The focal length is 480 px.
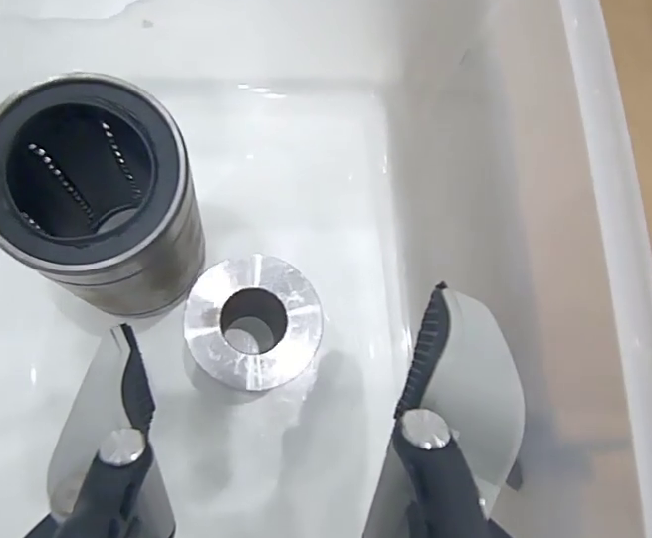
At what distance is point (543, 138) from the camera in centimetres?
11.7

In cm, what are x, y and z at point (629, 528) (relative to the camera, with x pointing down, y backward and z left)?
(5.1, -8.9, -6.0)

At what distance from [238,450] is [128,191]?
97 millimetres

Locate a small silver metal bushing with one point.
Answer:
(252,336)

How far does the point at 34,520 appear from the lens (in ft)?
0.475

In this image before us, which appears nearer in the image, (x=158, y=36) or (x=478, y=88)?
(x=478, y=88)

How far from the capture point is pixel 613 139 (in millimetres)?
103

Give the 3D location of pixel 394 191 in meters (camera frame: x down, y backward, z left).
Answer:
(-0.031, -0.198, -0.026)

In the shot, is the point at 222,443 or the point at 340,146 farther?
the point at 340,146

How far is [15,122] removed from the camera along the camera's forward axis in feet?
0.362

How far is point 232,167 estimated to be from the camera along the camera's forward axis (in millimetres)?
190

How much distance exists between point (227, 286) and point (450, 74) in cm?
10.2

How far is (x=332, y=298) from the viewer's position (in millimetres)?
184

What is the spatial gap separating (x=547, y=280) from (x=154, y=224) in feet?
0.307

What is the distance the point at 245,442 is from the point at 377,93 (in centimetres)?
15.0

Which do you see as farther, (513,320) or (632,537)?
(513,320)

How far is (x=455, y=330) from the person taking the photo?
10.3cm

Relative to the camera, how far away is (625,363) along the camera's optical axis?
0.093 m

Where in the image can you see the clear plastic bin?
(608, 146)
